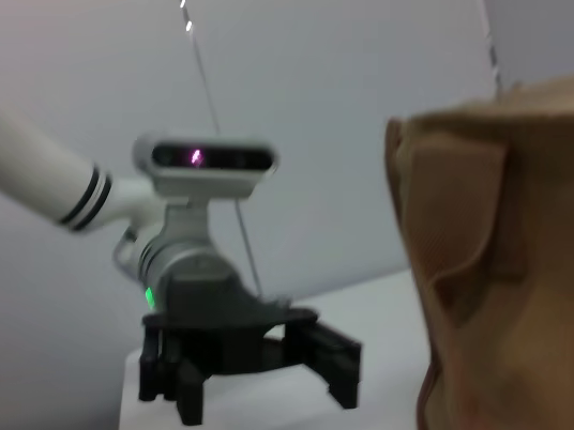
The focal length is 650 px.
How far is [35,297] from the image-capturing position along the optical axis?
2.658ft

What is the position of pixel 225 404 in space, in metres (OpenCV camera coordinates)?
(-0.054, 0.168, 0.576)

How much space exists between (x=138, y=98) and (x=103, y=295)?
25.5 cm

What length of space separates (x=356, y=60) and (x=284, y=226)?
0.245 metres

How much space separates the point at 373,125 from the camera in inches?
35.11

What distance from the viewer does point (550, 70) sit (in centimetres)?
81.6

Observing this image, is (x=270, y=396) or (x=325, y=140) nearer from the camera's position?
(x=270, y=396)

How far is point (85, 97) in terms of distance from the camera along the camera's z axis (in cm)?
81.0

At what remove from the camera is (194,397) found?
12.41 inches

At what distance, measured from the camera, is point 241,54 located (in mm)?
845

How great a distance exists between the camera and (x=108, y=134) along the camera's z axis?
82.0 centimetres

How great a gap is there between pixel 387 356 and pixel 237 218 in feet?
1.105

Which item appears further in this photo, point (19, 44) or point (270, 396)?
point (19, 44)

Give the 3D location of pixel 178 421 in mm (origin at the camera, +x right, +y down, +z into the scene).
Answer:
(-94, 179, 565)

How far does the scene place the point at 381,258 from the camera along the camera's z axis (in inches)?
36.00

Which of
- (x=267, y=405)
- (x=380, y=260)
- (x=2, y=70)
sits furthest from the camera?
(x=380, y=260)

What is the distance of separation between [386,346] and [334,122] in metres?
0.358

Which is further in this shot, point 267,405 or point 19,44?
point 19,44

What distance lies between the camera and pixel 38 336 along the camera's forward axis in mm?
816

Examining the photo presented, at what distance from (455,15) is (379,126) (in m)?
0.186

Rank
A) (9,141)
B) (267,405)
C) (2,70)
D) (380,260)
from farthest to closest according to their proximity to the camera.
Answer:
(380,260) > (2,70) > (267,405) > (9,141)

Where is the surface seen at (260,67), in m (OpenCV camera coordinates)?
(-0.035, -0.194, 0.852)

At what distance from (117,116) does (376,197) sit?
36.4cm
